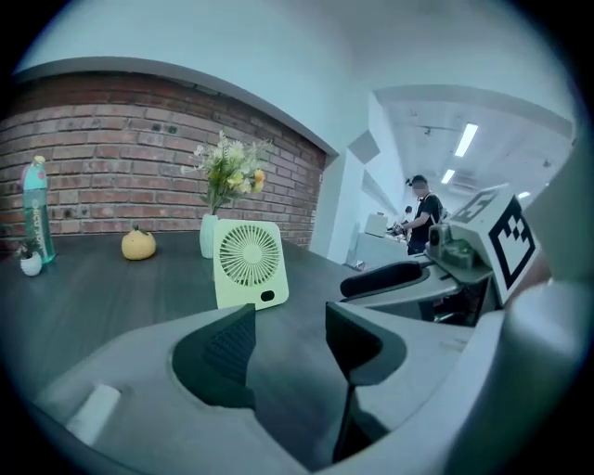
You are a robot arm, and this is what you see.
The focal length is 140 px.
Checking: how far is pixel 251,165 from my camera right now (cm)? 33.6
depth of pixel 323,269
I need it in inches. 17.9
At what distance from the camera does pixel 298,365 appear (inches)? 5.6
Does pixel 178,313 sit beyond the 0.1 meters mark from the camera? Yep.
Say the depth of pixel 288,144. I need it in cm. 81.9
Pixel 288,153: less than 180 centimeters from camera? Yep.
